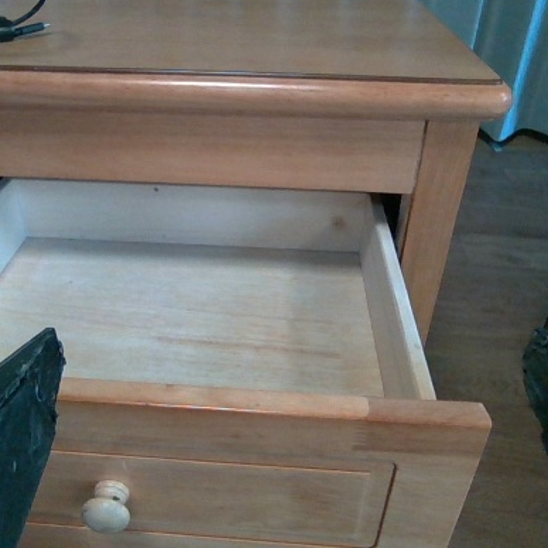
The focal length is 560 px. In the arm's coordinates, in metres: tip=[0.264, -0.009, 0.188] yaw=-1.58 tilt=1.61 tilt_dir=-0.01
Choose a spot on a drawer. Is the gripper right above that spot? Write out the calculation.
Drawer: pixel (167, 310)
Where the gripper would land: below the picture
Error right in the picture ≈ -0.071 m
Error up in the picture ≈ 0.298 m
Picture right, in the arm's axes = (cos(yaw), sin(yaw)) = (cos(-1.58), sin(-1.58)) = (-0.009, -1.000)
Picture up, in the arm's axes = (-sin(yaw), cos(yaw)) = (1.000, -0.009)
Move = error right × picture right + error up × picture up = -0.071 × (-0.009, -1.000) + 0.298 × (1.000, -0.009) = (0.299, 0.068) m
Target = tip + move = (0.264, -0.009) + (0.299, 0.068) = (0.563, 0.059) m
Length of the move = √(0.299² + 0.068²) = 0.307 m
Lined up (within 0.02 m)? 0.307 ≥ 0.02, so no
